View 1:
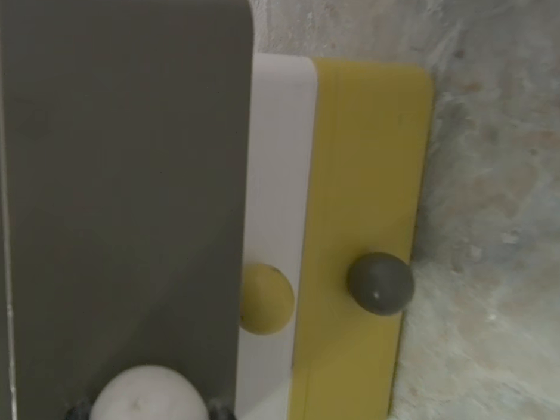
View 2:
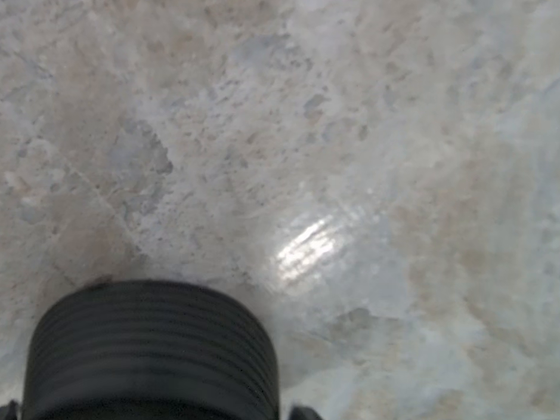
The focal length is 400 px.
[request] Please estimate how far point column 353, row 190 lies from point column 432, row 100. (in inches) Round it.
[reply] 1 inch.
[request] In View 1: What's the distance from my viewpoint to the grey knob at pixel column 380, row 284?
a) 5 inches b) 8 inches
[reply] b
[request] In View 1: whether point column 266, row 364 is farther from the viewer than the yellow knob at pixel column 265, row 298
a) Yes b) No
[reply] a
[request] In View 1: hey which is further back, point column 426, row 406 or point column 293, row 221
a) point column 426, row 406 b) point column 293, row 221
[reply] a
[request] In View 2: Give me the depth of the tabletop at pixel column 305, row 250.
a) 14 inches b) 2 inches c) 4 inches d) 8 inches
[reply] c
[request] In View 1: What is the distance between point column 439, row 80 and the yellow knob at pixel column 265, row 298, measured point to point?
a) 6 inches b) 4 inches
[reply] a
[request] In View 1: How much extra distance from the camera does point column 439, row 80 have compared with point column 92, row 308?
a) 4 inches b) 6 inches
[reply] b
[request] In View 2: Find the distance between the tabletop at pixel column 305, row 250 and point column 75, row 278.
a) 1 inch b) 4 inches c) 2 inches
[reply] c
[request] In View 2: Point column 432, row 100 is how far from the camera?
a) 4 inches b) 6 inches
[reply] a
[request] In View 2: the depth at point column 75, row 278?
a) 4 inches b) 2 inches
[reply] a
